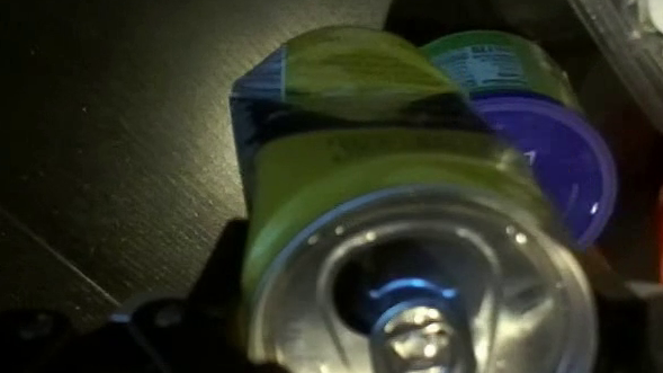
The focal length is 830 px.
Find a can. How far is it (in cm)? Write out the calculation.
Location: (419, 293)
Edges: (247, 241), (557, 228)
Size in pixels = √((557 − 247)² + (241 − 228)²) = 310 px
Actual size ≈ 5.0 cm
Distance from the camera = focal length × actual size / size in pixels = 830 × 5.0 / 310 = 13.4 cm
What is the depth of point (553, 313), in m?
0.135
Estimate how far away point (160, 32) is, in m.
0.357
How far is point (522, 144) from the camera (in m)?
0.294
